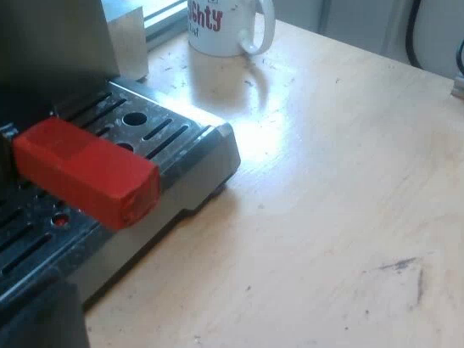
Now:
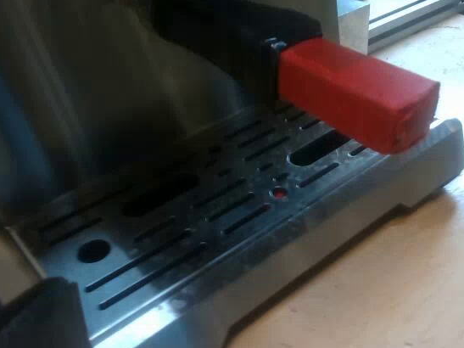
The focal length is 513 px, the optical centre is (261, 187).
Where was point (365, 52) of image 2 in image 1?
[144, 51]
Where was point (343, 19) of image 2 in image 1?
[116, 23]
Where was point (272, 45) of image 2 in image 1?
[3, 134]
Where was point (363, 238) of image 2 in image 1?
[154, 244]
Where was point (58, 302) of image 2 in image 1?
on the gripper
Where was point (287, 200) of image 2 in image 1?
[69, 227]
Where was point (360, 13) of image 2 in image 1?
[133, 15]
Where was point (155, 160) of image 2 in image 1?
out of view
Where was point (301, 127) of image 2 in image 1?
hidden
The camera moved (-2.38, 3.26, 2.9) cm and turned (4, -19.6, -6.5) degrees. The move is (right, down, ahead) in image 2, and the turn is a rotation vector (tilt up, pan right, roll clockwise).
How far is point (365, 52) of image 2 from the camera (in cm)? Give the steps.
Match in image 1: (144, 51)
Lens distortion: small
With the camera's turn undone = (144, 51) rotated by (-4, 19.6, 6.5) degrees = (336, 88)
Parallax in y = 88 - 52 = 36 px
Pixels from centre = 88 - 187 = -99 px
Depth = (focal length * move down - pixels from centre * move ahead) / parallax = (513 * 3.26 - (-99) * 2.9) / 36 = (1672.38 - (-287.1)) / 36 = 1959.48 / 36 = 54.4 cm
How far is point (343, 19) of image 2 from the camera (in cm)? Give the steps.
Match in image 1: (116, 23)
Lens distortion: small
With the camera's turn undone = (116, 23) rotated by (-4, 19.6, 6.5) degrees = (312, 61)
Parallax in y = 61 - 19 = 42 px
Pixels from centre = 61 - 187 = -126 px
Depth = (focal length * move down - pixels from centre * move ahead) / parallax = (513 * 3.26 - (-126) * 2.9) / 42 = (1672.38 - (-365.4)) / 42 = 2037.78 / 42 = 48.5 cm
